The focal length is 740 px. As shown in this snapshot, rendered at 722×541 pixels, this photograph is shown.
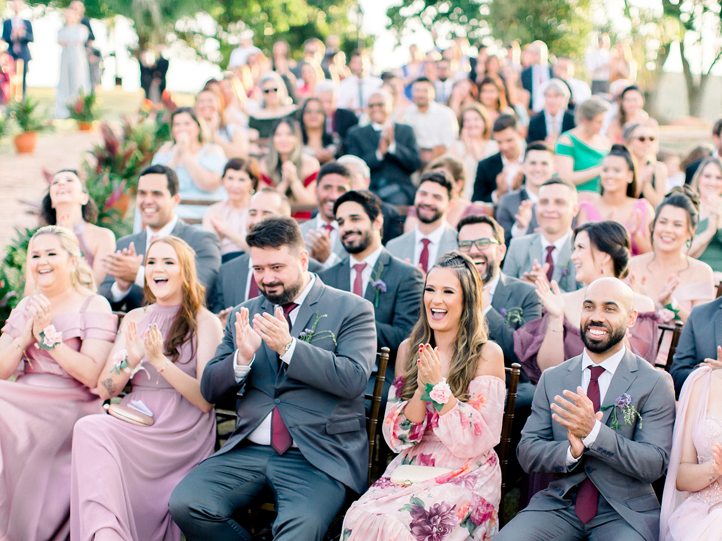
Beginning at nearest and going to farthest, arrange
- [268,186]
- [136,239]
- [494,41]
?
[136,239]
[268,186]
[494,41]

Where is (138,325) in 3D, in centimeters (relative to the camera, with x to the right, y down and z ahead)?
(-132, 33, 442)

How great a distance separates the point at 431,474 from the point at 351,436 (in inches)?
21.1

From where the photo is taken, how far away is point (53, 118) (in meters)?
17.1

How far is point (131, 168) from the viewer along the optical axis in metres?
10.7

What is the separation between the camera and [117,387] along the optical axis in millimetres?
4241

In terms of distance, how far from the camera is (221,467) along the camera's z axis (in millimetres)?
3814

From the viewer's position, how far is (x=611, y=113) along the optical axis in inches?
354

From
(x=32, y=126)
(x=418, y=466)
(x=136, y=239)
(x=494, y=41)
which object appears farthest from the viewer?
(x=494, y=41)

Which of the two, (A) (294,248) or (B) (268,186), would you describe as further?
(B) (268,186)

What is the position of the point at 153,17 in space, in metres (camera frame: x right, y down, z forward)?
(-6.02, -7.37, 21.66)

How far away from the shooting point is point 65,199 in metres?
5.79

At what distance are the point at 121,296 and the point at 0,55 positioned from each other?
13504 mm

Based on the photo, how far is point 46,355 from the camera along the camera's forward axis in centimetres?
441

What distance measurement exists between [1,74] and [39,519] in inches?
598

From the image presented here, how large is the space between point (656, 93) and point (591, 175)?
1654 cm

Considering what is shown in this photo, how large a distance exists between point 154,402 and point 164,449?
30cm

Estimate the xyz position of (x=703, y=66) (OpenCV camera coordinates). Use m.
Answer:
(10.38, -6.19, 22.34)

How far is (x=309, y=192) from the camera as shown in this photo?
7509 mm

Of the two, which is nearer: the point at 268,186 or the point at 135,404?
the point at 135,404

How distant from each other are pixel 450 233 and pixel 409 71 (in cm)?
815

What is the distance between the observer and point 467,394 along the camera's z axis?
3.68 m

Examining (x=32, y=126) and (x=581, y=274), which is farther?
(x=32, y=126)
